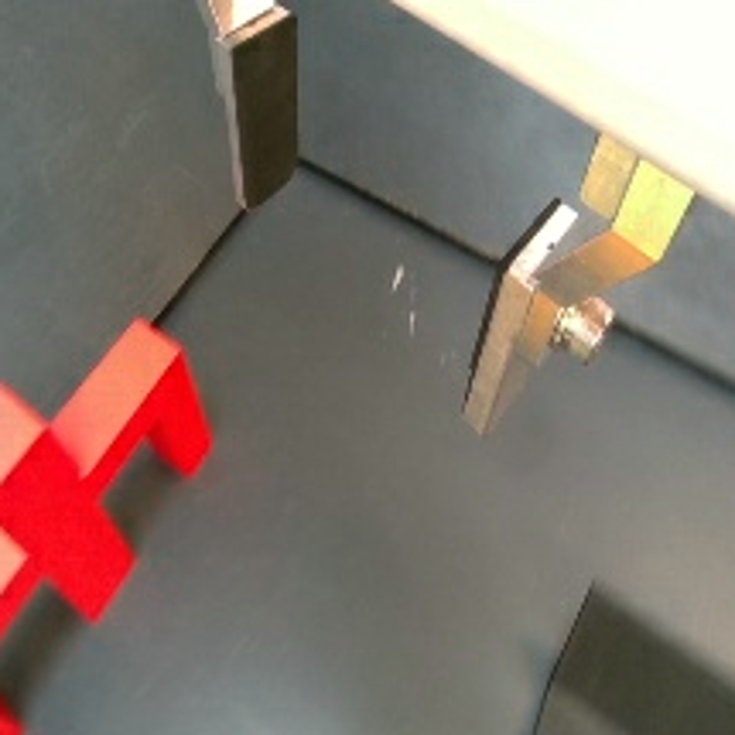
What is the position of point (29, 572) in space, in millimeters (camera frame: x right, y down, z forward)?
(-138, 63, 207)

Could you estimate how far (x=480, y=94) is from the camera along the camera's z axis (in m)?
0.36

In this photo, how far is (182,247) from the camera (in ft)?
1.16

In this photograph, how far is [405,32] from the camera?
0.38 meters

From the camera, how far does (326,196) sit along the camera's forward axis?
15.99 inches

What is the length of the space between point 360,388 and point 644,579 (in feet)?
0.55

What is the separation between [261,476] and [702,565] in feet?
0.76

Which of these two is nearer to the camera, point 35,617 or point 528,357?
point 528,357

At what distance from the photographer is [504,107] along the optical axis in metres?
0.36

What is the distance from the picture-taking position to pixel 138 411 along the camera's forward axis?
238 millimetres

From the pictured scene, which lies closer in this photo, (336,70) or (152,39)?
(152,39)

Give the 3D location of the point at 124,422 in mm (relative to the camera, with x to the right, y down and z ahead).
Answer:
(-109, 18, 232)

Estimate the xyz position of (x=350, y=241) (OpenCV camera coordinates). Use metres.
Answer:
(-0.013, -0.068, 0.384)

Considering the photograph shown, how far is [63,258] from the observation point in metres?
0.30

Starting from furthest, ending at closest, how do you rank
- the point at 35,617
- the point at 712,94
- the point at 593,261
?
1. the point at 35,617
2. the point at 593,261
3. the point at 712,94

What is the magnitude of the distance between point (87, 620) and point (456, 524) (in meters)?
0.19

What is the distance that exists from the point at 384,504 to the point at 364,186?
0.623 ft

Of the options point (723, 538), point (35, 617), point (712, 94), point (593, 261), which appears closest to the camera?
point (712, 94)

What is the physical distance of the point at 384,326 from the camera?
348 mm

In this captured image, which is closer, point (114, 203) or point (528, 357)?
point (528, 357)

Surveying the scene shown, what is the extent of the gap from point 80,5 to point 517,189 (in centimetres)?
28.9

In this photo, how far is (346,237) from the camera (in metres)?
0.39

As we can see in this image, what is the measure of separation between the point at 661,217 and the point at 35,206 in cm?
31.6
